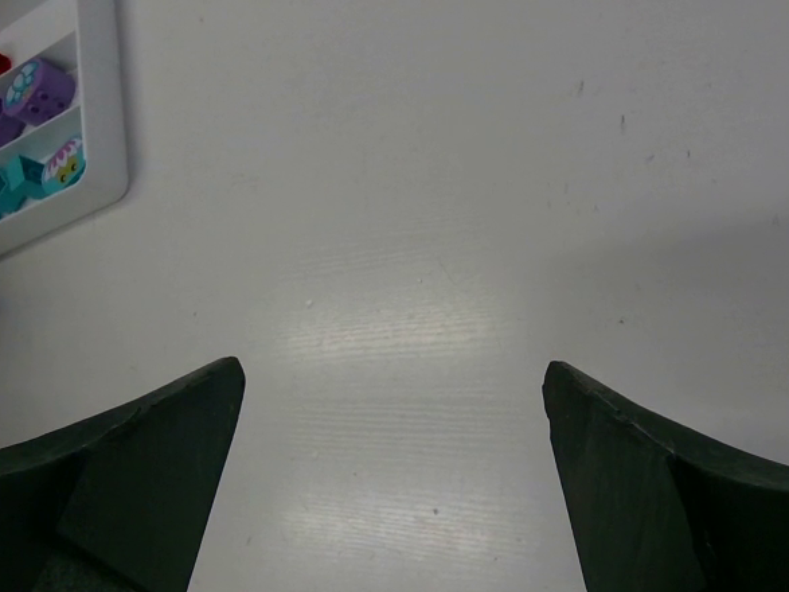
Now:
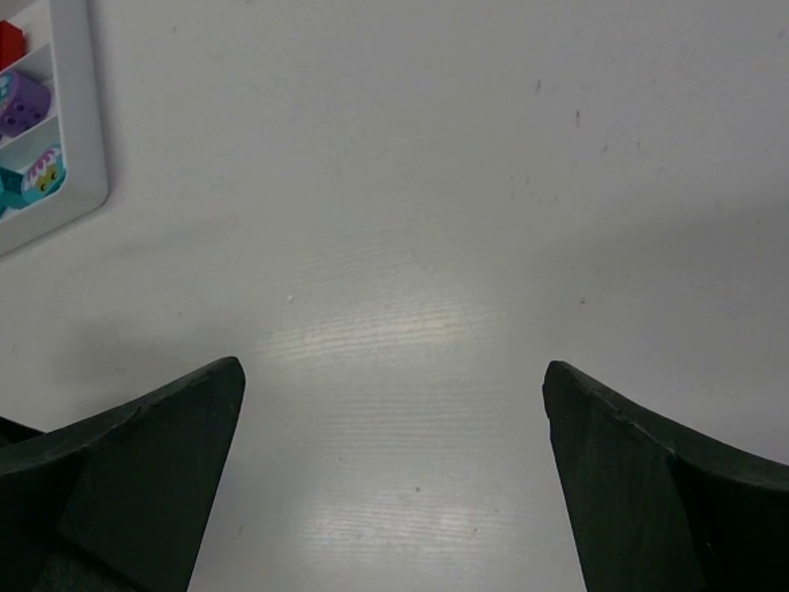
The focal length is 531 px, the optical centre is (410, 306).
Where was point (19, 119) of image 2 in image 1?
[43, 107]
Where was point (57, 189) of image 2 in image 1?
[76, 180]
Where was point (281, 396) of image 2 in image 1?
[296, 404]
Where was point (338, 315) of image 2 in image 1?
[358, 323]
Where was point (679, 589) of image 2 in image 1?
on the gripper
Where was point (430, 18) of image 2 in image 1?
[467, 12]
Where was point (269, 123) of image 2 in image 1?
[294, 118]
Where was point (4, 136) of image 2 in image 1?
[28, 125]
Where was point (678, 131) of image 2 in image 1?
[733, 140]
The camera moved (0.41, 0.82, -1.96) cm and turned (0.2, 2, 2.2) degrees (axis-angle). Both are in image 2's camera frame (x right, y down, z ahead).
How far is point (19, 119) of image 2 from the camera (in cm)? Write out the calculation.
Match in image 1: (43, 107)
Lens distortion: small
With the camera's turn undone = (43, 107) rotated by (-0.2, -2, -2.2) degrees = (8, 119)
Disparity in x = 8 - 19 = -11 px
Pixels from centre = 8 - 410 = -402 px
Depth = (focal length * move right - pixels from centre * move ahead) / disparity = (531 * 0.41 - (-402) * (-1.96)) / (-11) = (217.71 - 787.92) / (-11) = -570.21 / (-11) = 51.8 cm
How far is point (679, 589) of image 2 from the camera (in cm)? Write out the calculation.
Match in image 1: it moves with the camera, so can't triangulate
Depth by eye: about 7.1 cm
